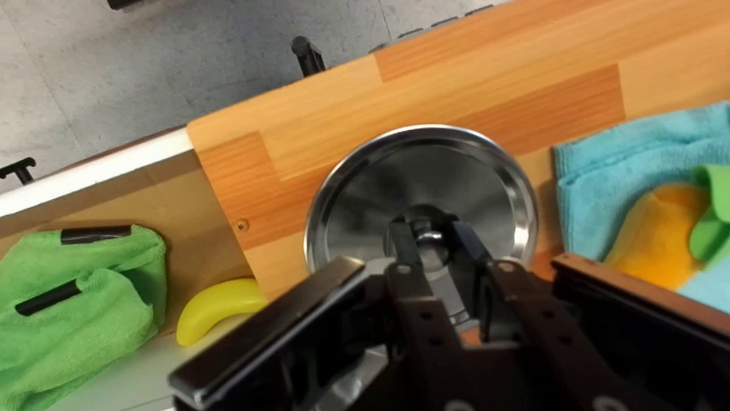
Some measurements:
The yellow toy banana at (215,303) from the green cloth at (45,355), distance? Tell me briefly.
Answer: 12.0cm
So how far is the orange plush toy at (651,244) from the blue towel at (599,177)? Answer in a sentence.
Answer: They're about 4.1cm apart.
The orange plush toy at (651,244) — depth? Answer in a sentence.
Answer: It's about 19.7cm away.
